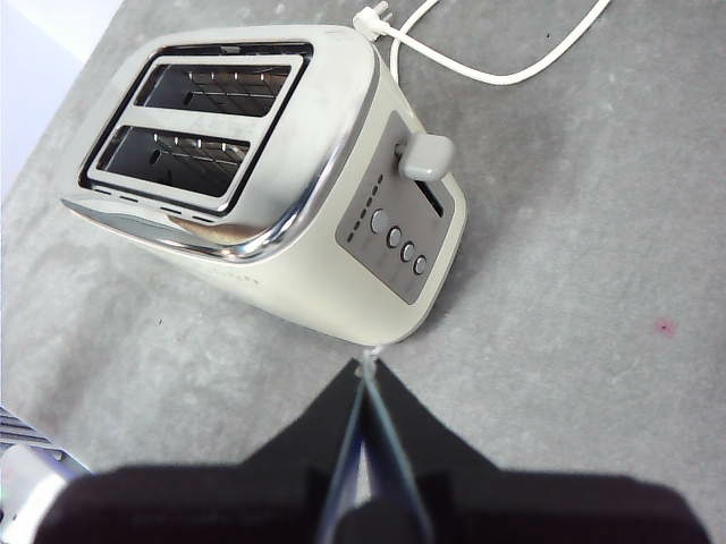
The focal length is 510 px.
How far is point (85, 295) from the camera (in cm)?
61.3
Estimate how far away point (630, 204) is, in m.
0.361
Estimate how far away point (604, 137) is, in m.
0.390
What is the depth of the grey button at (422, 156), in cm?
29.0
